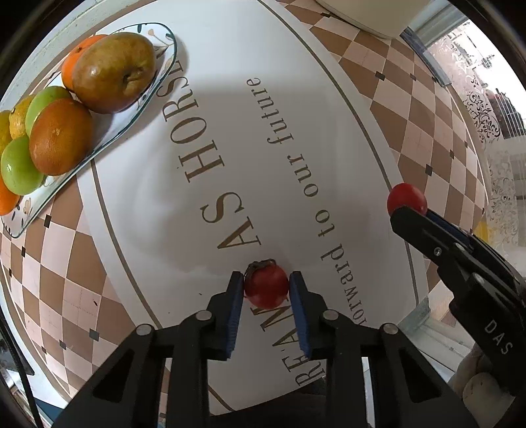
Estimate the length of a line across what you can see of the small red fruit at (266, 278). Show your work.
Physical span ~ 3.1 cm
Edges: (266, 259), (266, 309)
Span in pixels = 309 - 259 = 50 px
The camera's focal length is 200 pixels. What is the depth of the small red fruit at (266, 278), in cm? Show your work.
Depth = focal length * physical span / span in pixels = 200 * 3.1 / 50 = 12.4 cm
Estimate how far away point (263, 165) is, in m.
0.135
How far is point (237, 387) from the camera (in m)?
0.134
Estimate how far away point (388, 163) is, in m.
0.151
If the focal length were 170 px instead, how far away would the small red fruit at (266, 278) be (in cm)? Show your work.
Depth = focal length * physical span / span in pixels = 170 * 3.1 / 50 = 10.5 cm
